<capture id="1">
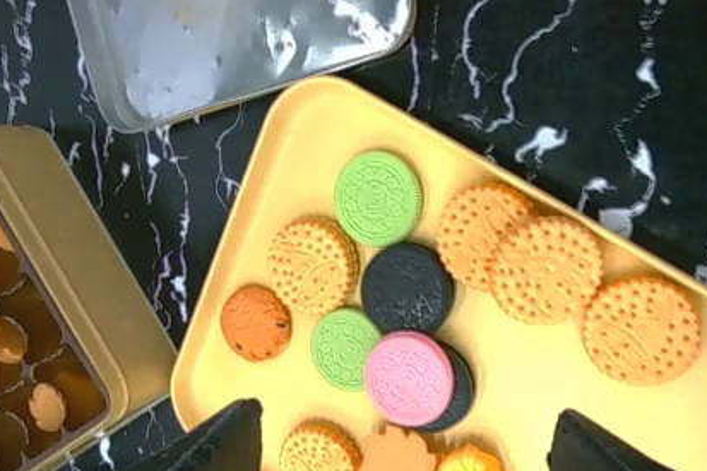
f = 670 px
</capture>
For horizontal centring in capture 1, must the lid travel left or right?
Right
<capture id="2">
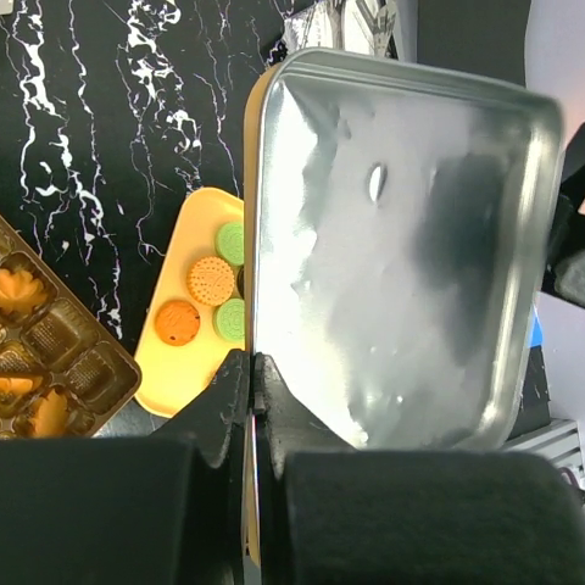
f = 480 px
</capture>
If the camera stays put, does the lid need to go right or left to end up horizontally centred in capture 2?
Left
